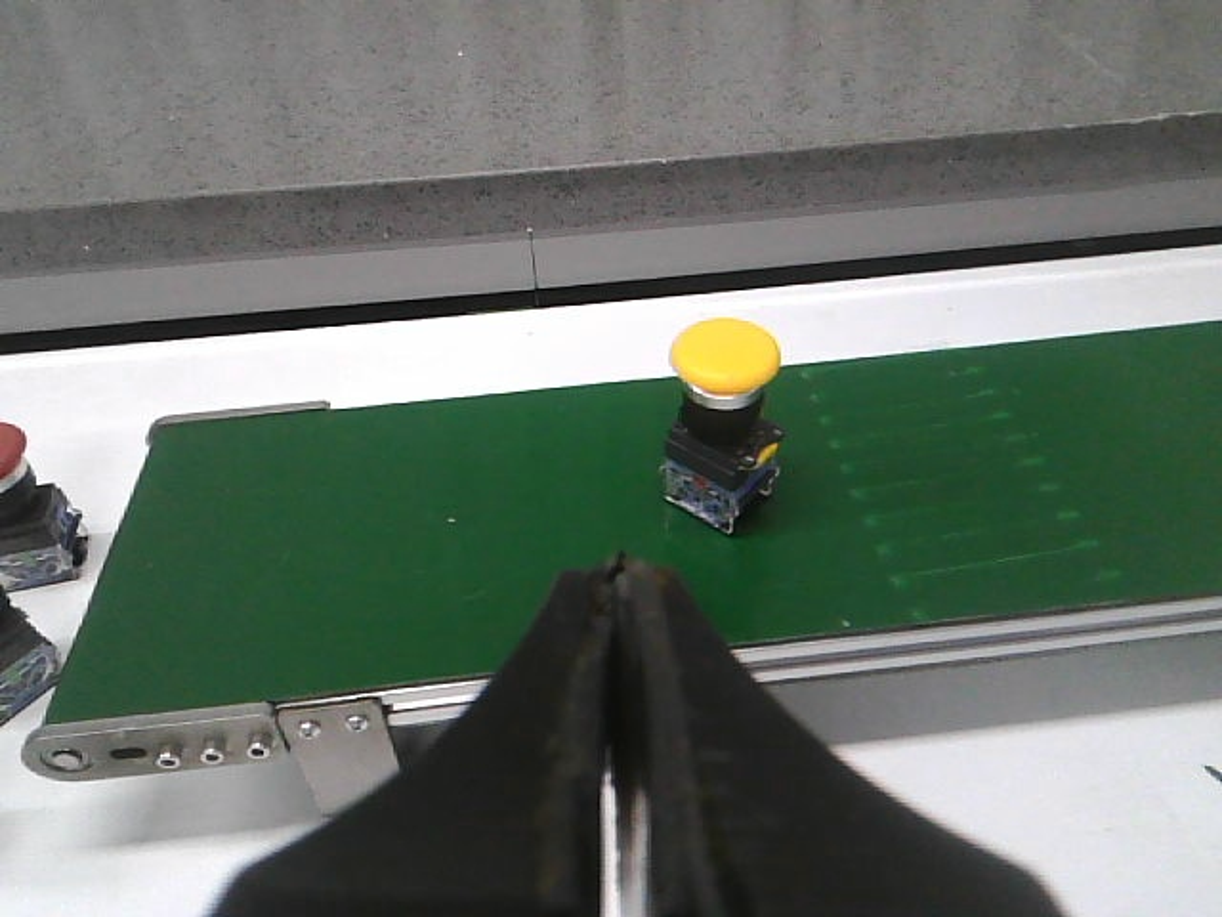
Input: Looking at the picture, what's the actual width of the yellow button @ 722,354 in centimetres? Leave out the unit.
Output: 3.6
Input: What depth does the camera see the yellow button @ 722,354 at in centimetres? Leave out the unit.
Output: 31.3
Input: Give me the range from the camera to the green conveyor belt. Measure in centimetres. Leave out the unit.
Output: 35.7
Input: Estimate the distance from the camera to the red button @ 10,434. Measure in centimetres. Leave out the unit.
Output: 40.6
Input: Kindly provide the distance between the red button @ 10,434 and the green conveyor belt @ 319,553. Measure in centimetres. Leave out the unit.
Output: 16.2
